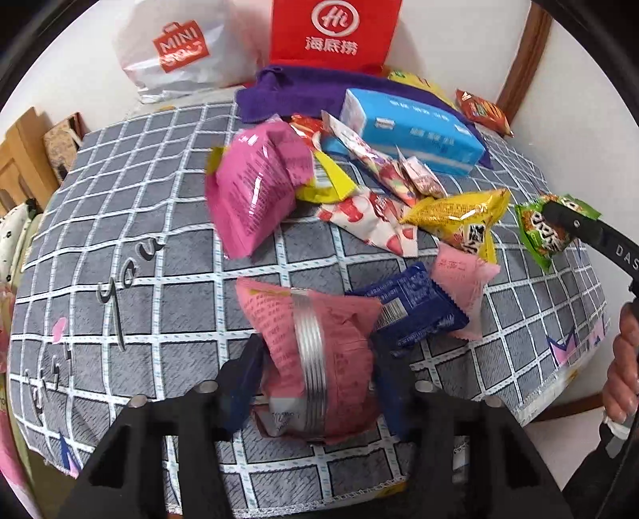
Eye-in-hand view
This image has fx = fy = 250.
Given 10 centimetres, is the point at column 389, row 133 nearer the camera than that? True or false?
false
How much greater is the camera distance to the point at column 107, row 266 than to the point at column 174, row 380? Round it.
2 centimetres
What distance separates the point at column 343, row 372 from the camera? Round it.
9 centimetres
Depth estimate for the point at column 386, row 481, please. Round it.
10 centimetres
